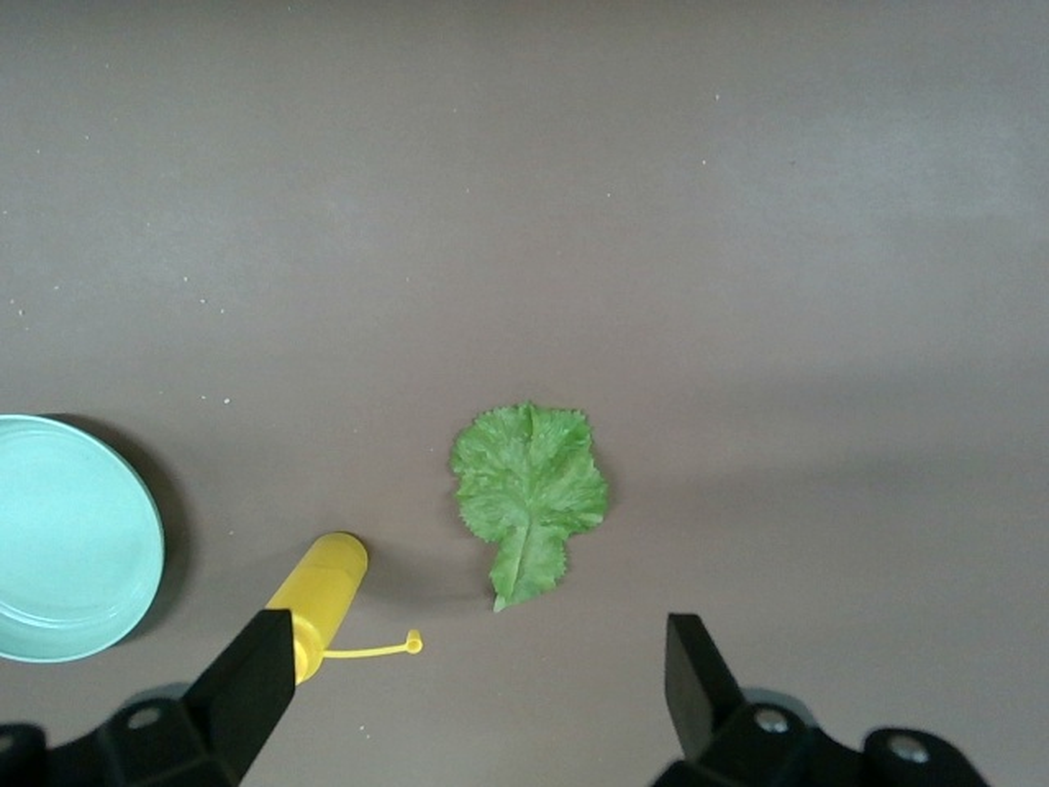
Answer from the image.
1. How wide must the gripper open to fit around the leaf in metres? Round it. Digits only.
0.11
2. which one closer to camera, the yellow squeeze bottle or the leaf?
yellow squeeze bottle
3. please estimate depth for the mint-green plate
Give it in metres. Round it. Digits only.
0.50
